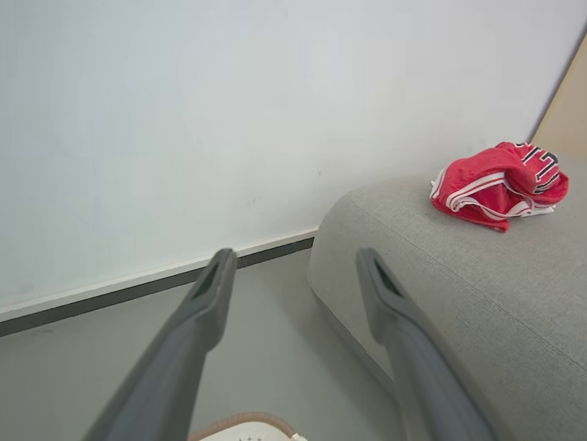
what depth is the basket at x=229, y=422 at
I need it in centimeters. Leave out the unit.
36.9
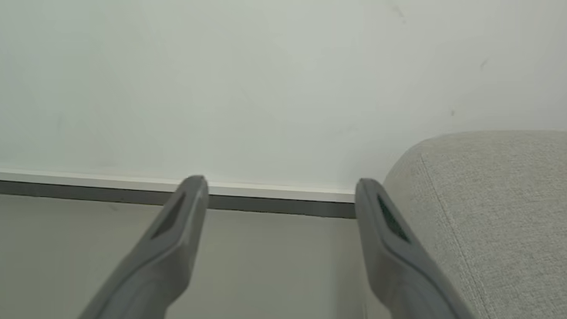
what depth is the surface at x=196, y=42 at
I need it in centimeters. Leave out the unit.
65.4
